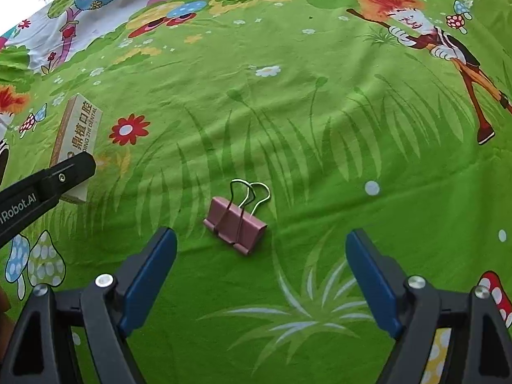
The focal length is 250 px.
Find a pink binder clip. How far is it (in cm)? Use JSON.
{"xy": [234, 224], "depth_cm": 13.3}
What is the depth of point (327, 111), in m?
0.17
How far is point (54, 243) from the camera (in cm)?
14.3
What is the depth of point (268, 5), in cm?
26.0
